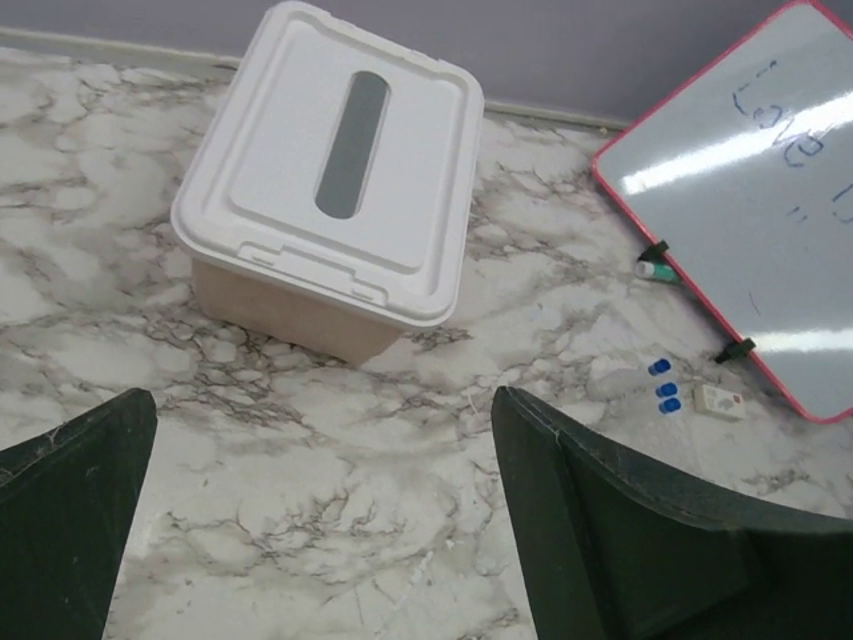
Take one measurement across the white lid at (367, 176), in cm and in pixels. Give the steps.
True size: about 21.0 cm
Endpoints: (216, 116), (467, 216)
Apparent size = sqrt((467 - 216)^2 + (216 - 116)^2) = 270 px
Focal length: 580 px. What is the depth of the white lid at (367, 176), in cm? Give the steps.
Distance from the camera = focal length * true size / apparent size = 580 * 21.0 / 270 = 45.1 cm
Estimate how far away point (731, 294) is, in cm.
68.9
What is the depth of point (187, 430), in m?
0.482
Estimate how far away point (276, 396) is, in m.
0.518
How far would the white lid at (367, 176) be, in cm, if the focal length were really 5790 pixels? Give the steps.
Distance from the camera = focal length * true size / apparent size = 5790 * 21.0 / 270 = 450.3 cm
